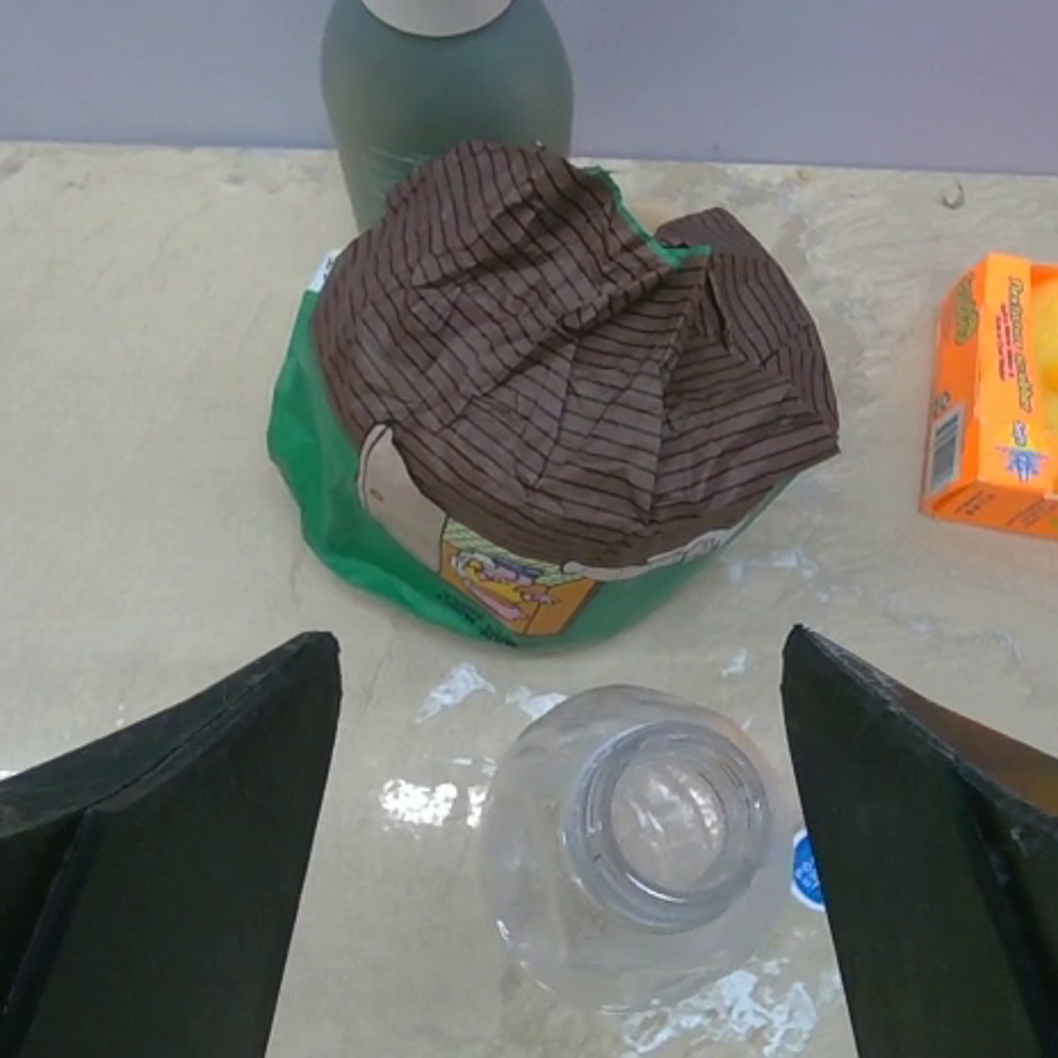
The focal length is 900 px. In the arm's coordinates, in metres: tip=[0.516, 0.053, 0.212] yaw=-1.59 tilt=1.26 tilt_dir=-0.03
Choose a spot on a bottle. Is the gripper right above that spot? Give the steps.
Bottle: pixel (434, 67)
Where the gripper would land: (544, 787)
Error right in the image: about -0.038 m
Error up in the image: about 0.192 m
Image right, in the arm's axes = (cos(yaw), sin(yaw)) = (cos(-1.59), sin(-1.59)) = (-0.019, -1.000)
Image up, in the arm's axes = (-sin(yaw), cos(yaw)) = (1.000, -0.019)
Move = error right * image right + error up * image up = -0.038 * (-0.019, -1.000) + 0.192 * (1.000, -0.019) = (0.193, 0.034) m
Goal = tip + move = (0.516, 0.053) + (0.193, 0.034) = (0.709, 0.087) m
Distance to move = sqrt(0.193^2 + 0.034^2) = 0.196 m
Lined up (within 0.02 m)? 0.196 >= 0.02, so no
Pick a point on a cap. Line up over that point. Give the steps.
Cap: pixel (434, 17)
Where the gripper would land: (544, 787)
Error right in the image: about -0.036 m
Error up in the image: about 0.194 m
Image right, in the arm's axes = (cos(yaw), sin(yaw)) = (cos(-1.59), sin(-1.59)) = (-0.019, -1.000)
Image up, in the arm's axes = (-sin(yaw), cos(yaw)) = (1.000, -0.019)
Move = error right * image right + error up * image up = -0.036 * (-0.019, -1.000) + 0.194 * (1.000, -0.019) = (0.195, 0.032) m
Goal = tip + move = (0.516, 0.053) + (0.195, 0.032) = (0.711, 0.085) m
Distance to move = sqrt(0.195^2 + 0.032^2) = 0.198 m
Lined up before the move (within 0.02 m)? 0.198 >= 0.02, so no
